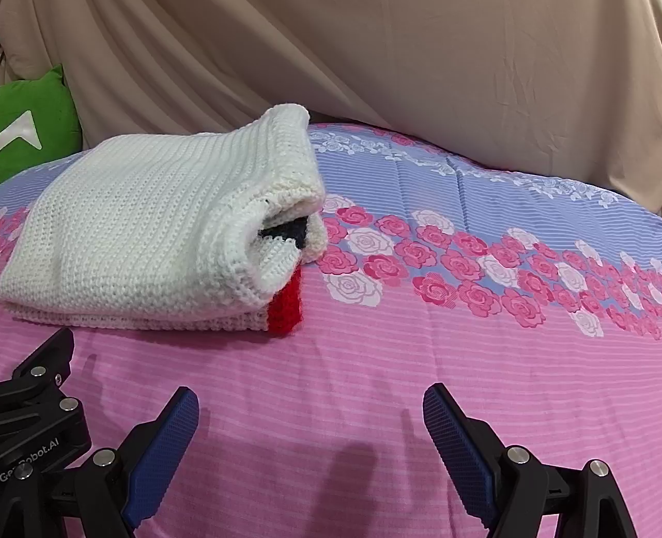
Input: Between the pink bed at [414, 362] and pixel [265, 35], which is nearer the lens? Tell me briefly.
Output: The pink bed at [414, 362] is the nearer one.
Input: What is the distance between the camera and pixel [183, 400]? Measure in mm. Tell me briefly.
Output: It's about 95mm away.
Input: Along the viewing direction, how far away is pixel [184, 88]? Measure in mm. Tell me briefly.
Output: Close to 453mm.
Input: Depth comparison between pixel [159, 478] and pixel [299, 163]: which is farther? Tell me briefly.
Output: That's pixel [299, 163].
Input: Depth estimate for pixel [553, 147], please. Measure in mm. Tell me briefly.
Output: It's 415mm away.
